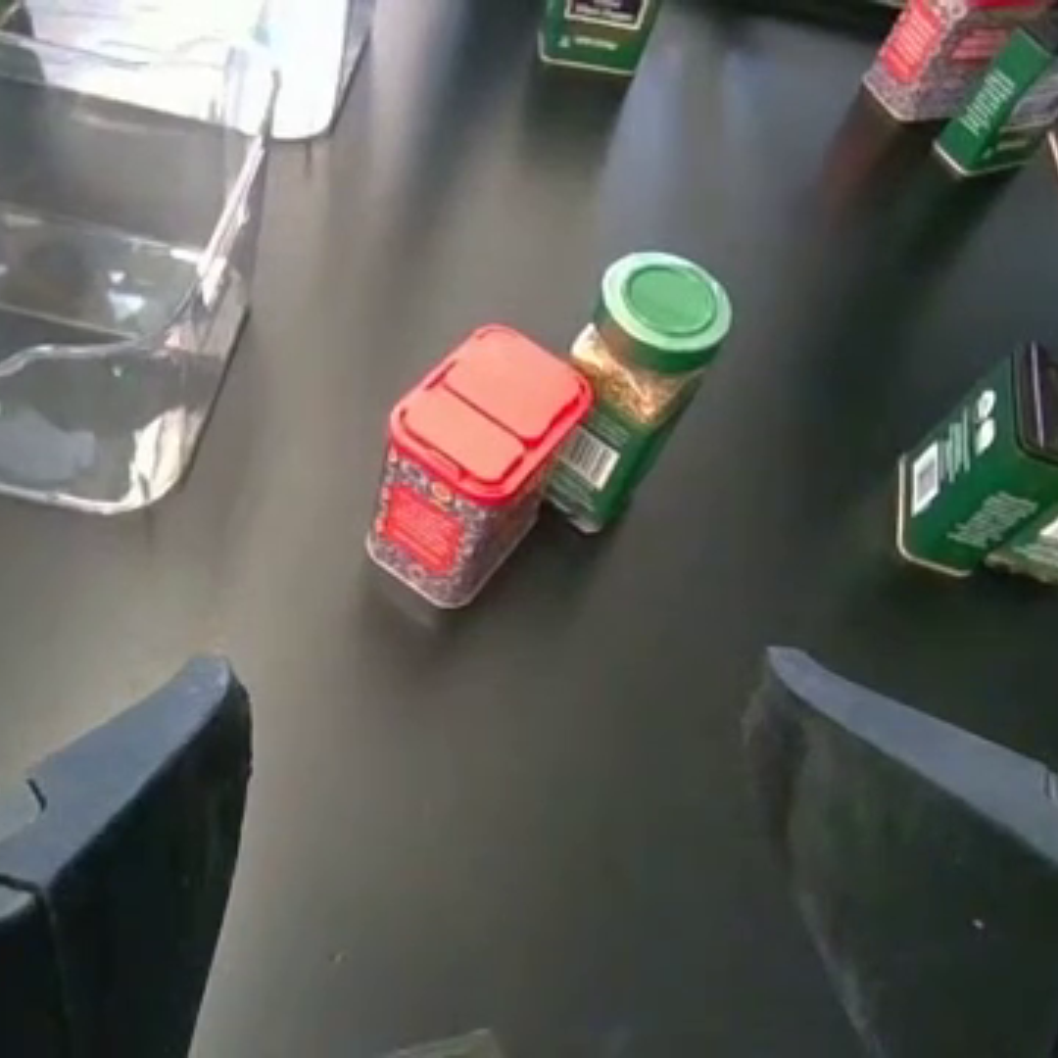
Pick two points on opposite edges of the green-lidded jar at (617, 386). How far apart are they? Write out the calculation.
Physical size ≈ 3.8 cm
Opposite edges: (577, 366), (677, 416)
Size in pixels = √((677 − 577)² + (416 − 366)²) = 112 px
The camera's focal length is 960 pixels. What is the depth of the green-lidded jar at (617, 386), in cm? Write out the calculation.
Distance from the camera = focal length × physical size / size in pixels = 960 × 3.8 / 112 = 32.6 cm
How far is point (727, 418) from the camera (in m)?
0.433
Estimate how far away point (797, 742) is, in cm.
9.3
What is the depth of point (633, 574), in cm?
38.2
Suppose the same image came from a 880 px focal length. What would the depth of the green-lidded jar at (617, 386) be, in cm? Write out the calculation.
Distance from the camera = focal length × physical size / size in pixels = 880 × 3.8 / 112 = 29.9 cm
